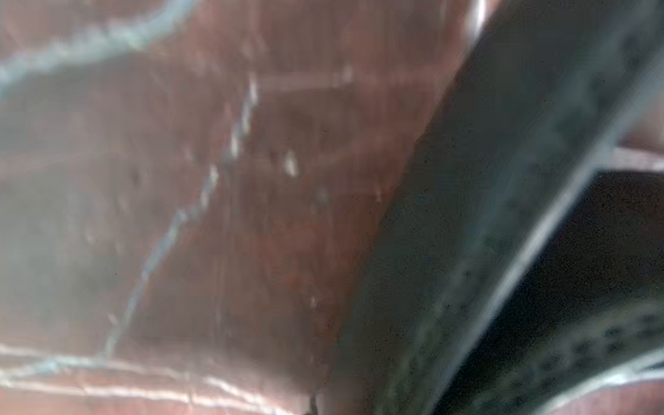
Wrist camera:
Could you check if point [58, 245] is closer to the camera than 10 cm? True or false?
True
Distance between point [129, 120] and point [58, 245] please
2.9 cm
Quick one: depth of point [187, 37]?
6.6 cm
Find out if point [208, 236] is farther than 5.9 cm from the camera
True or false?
True
